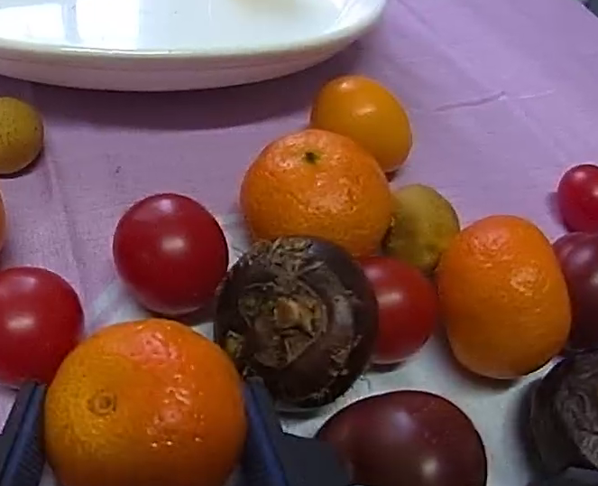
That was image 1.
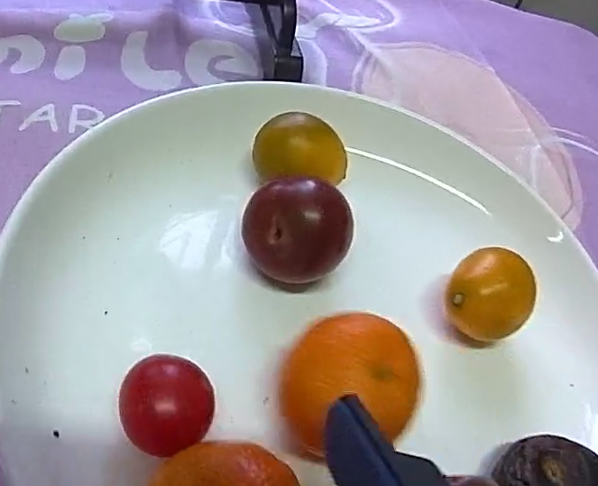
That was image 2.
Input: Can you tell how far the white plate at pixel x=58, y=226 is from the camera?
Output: 18.2 cm
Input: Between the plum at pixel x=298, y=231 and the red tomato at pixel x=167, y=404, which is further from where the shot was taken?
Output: the plum
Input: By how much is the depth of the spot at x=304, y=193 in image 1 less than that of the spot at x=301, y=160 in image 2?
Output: 8.0 cm
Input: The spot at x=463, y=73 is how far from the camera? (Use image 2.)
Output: 36.6 cm
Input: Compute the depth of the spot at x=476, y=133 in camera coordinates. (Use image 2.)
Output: 32.7 cm
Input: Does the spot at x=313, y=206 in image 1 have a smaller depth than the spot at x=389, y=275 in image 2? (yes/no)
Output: yes
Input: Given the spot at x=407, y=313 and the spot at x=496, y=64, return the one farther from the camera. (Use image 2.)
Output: the spot at x=496, y=64
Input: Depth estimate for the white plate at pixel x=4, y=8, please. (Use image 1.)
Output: 22.5 cm
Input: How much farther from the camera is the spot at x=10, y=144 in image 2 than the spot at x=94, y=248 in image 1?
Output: 7.1 cm
